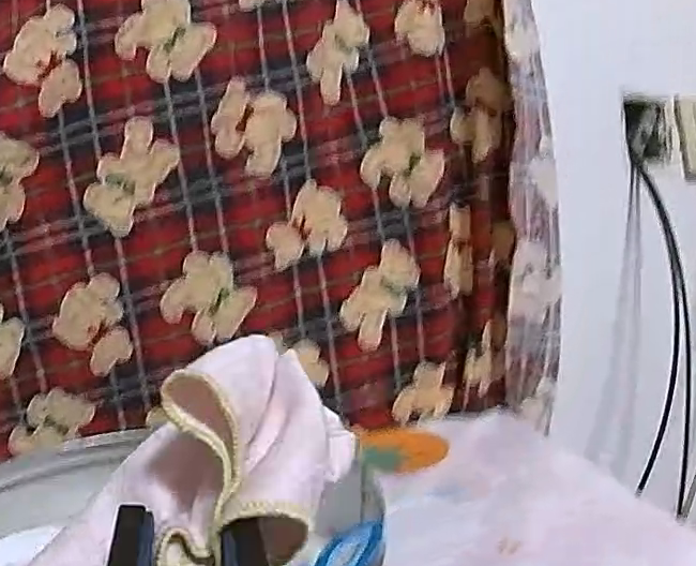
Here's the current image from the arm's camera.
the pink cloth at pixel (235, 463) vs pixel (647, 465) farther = pixel (647, 465)
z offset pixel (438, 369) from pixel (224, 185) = 91 mm
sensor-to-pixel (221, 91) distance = 492 mm
